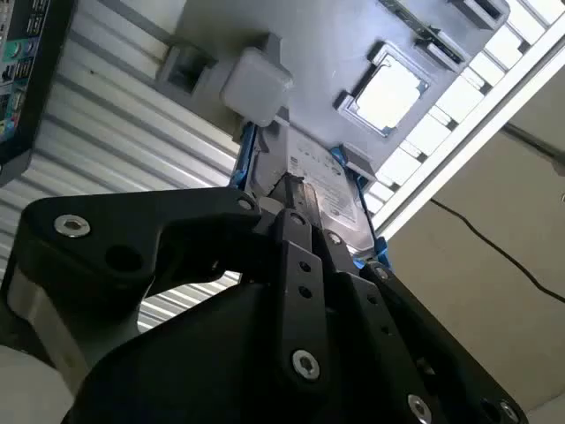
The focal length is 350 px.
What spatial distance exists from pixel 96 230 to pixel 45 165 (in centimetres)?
34.4

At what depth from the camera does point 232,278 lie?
1.416 ft

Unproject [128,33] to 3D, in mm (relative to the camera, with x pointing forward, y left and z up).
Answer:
(286, 126, 146)

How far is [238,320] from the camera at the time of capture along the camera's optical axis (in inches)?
3.08

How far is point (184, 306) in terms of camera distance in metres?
0.46

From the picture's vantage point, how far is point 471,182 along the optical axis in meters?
1.28

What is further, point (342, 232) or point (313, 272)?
point (342, 232)

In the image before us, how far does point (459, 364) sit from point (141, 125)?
32.0 centimetres

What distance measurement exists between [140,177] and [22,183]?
12.8 centimetres

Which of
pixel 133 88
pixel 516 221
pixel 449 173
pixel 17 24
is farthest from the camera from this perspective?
pixel 516 221

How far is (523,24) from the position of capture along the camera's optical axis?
0.916ft

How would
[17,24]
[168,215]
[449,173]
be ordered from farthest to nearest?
[449,173] → [17,24] → [168,215]

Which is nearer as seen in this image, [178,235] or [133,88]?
[178,235]

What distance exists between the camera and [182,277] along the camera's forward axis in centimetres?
10.4

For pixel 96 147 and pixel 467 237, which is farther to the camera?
pixel 467 237

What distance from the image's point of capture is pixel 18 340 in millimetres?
77

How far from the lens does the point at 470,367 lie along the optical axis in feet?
0.29

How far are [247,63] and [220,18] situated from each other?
9.2 cm

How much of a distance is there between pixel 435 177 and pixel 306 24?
192 millimetres

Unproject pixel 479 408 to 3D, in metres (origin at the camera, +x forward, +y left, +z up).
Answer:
(0.078, -0.045, -0.045)

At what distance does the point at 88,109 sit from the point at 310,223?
281mm

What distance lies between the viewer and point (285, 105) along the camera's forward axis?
31.1cm

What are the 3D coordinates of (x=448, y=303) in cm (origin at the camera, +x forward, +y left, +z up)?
(165.1, -79.3, -44.2)
